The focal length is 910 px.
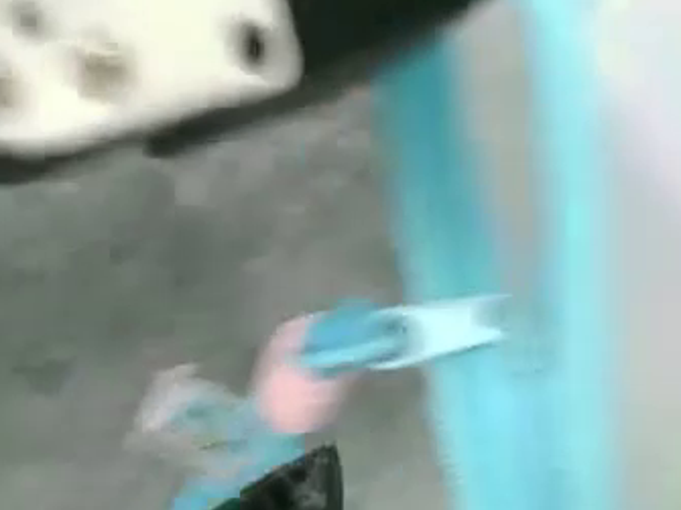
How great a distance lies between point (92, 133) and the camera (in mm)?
98

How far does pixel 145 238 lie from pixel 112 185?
0.016m

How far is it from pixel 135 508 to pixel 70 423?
0.088 feet

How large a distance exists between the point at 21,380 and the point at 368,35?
143 mm

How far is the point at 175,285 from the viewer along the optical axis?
0.243 meters

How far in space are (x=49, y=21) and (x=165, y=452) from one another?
16.1cm

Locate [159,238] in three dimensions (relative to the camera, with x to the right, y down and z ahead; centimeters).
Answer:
(-4.7, -0.4, 24.5)

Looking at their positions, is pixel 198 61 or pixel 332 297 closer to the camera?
pixel 198 61

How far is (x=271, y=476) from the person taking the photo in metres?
0.125

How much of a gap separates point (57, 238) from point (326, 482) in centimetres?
14.0

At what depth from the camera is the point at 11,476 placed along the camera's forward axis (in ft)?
0.752

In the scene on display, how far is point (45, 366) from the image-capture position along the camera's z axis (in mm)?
235

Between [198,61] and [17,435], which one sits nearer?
[198,61]

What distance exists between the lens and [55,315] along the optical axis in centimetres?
23.8

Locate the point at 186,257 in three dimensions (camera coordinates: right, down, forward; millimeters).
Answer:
(-40, 1, 245)

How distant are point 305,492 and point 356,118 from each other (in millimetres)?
152

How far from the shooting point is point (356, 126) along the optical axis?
0.257 meters

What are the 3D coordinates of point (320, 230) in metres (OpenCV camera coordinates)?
(-0.005, -0.007, 0.251)

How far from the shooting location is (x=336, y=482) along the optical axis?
0.422 feet

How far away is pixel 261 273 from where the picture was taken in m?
0.247
